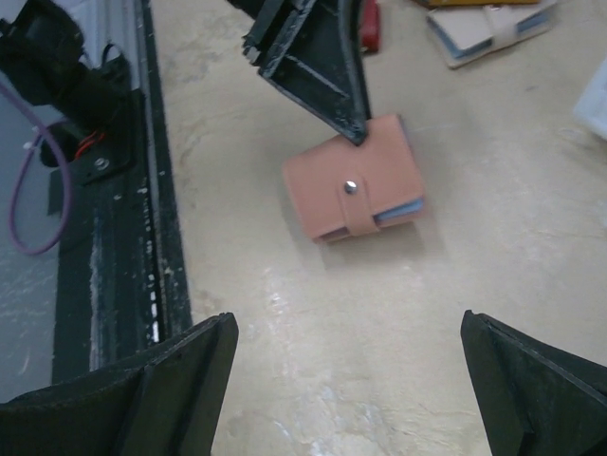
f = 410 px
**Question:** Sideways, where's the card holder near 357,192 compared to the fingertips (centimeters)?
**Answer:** 0.6 centimeters to the right

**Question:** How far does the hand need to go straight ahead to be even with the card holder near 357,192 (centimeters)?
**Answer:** 15.9 centimeters

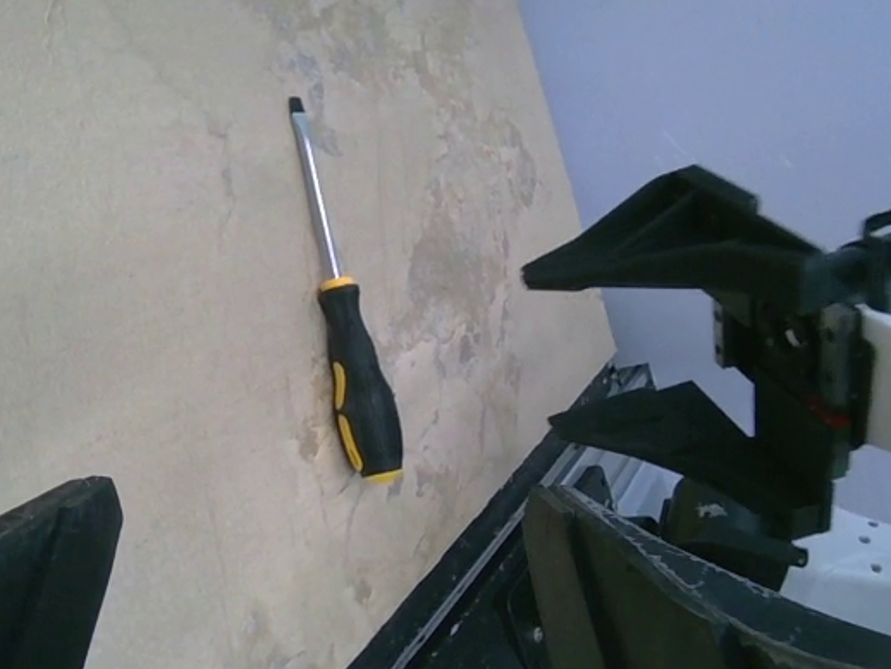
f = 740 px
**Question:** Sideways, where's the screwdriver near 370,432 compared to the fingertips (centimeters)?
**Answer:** 1.4 centimeters to the right

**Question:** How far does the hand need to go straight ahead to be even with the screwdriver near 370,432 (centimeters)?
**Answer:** 13.8 centimeters

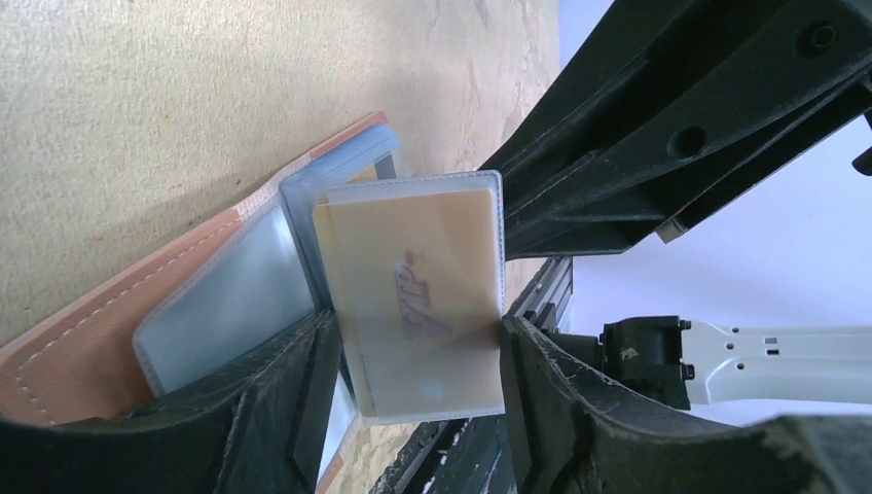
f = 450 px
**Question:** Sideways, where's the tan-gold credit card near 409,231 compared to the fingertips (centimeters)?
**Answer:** 0.2 centimeters to the left

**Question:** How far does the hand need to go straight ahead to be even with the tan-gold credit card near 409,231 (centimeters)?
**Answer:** 0.7 centimeters

